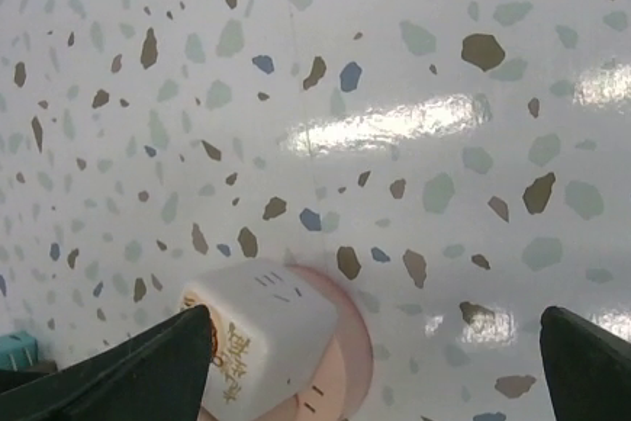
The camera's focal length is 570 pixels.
**Question:** Imagine looking back at the camera from the far side of the scene. Would the white cube socket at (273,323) be on your right or left compared to the blue socket cube at (12,352)?
**Answer:** left

**Question:** If the camera were focused on the blue socket cube at (12,352), would switching to the white cube socket mean focusing nearer?
**Answer:** yes

**Question:** If the two were slid sideways, each keeping its distance from the camera, until they overlapped in the picture, which of the blue socket cube at (12,352) or the white cube socket would be partly hidden?
**Answer:** the blue socket cube

**Question:** Viewing the camera frame correctly, on which side of the gripper is the white cube socket, right or left?
**Answer:** left

